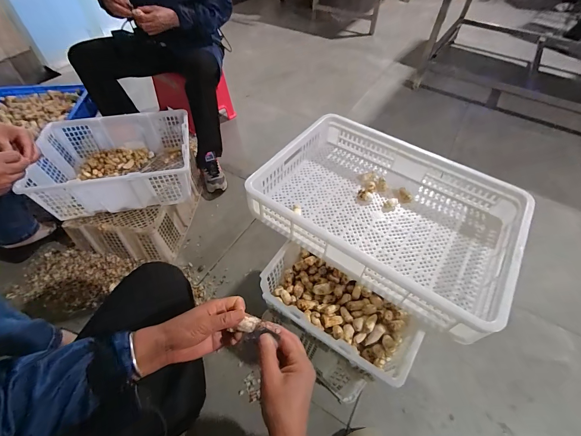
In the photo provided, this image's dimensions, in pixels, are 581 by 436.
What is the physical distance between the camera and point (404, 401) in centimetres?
78.8

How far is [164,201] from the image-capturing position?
97.3 cm

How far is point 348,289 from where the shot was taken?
689mm

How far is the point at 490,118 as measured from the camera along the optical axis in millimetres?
1624

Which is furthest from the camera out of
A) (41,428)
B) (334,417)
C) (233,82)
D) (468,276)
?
(233,82)

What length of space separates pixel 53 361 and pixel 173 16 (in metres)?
1.101

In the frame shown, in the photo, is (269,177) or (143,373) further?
(269,177)

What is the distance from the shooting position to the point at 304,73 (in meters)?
1.943

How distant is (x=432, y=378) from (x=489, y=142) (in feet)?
4.661

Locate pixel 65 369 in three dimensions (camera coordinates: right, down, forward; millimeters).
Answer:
(-280, 189, 350)

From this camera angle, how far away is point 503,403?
2.686 feet

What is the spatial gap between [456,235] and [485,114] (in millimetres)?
1321

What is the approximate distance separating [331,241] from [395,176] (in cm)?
39.8

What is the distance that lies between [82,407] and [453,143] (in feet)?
6.535

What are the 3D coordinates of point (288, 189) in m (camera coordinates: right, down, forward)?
(-0.005, -0.081, 0.805)

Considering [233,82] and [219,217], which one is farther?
[233,82]

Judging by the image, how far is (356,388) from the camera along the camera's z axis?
2.528ft

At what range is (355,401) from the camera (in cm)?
76.2

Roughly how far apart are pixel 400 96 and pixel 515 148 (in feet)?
2.529

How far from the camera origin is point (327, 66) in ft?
6.552

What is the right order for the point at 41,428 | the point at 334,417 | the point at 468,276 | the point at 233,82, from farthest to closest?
the point at 233,82
the point at 334,417
the point at 468,276
the point at 41,428

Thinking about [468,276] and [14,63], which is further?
[14,63]

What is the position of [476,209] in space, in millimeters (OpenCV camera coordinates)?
(517, -22, 784)
